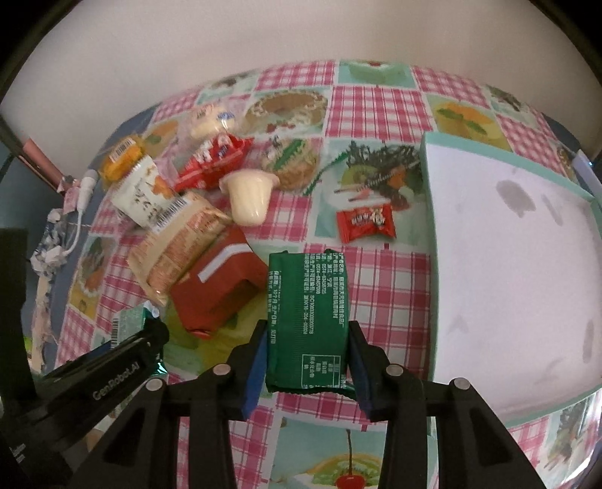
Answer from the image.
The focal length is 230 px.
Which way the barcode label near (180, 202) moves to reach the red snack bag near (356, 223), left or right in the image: right.
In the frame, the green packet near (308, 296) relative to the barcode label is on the right.
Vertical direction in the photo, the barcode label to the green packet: down.
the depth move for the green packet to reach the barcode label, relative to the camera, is farther
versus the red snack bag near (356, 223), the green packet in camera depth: closer
